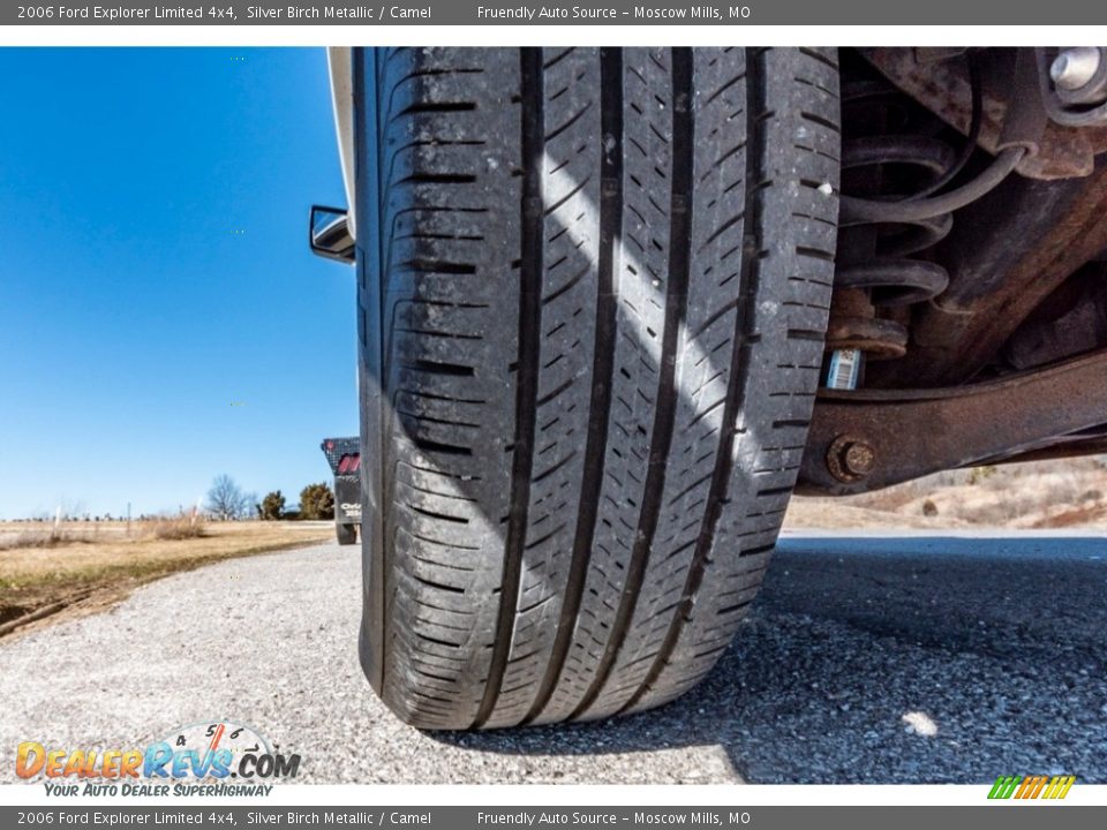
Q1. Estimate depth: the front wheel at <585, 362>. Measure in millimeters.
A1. 463 millimeters

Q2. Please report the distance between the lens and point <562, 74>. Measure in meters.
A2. 0.448 meters

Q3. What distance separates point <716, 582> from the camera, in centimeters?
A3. 52.7 centimeters

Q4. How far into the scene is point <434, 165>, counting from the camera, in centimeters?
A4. 44.3 centimeters

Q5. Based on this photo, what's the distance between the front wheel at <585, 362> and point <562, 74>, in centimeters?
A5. 16.7 centimeters

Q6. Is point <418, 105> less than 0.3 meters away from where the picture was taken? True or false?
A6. false

